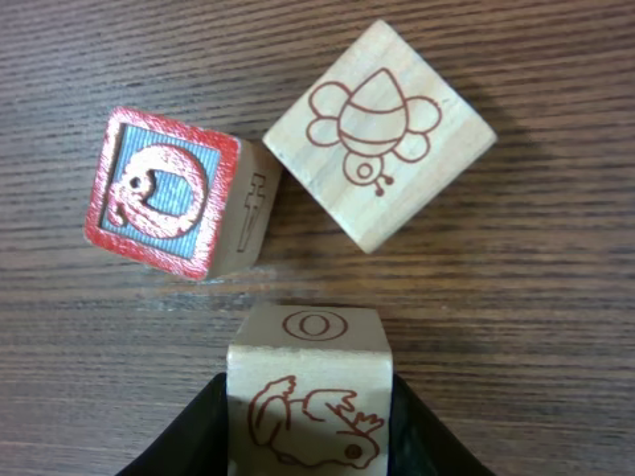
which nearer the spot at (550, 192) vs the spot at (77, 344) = The spot at (550, 192).
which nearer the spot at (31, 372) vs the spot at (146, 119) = The spot at (146, 119).
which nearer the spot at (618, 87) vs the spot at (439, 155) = The spot at (439, 155).
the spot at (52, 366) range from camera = 12.8 cm.
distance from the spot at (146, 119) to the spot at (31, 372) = 9.6 cm.
